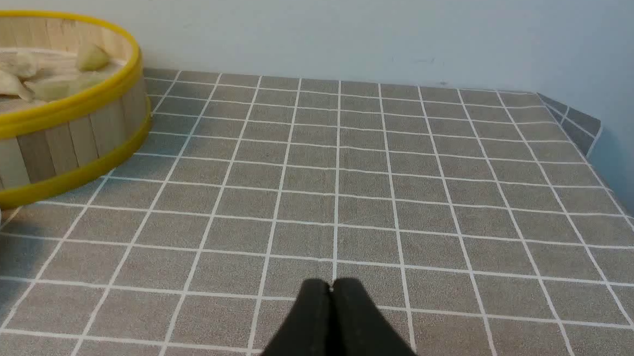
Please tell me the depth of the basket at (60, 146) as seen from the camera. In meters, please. Looks like 0.37 meters.
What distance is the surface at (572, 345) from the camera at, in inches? Somewhere near 11 inches.
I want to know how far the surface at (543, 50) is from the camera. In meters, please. 0.57 meters.
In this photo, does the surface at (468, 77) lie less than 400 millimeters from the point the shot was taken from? No.
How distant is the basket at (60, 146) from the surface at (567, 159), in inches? Just about 17 inches.
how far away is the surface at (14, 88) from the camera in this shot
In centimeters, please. The camera is 46 centimeters from the surface at (14, 88).
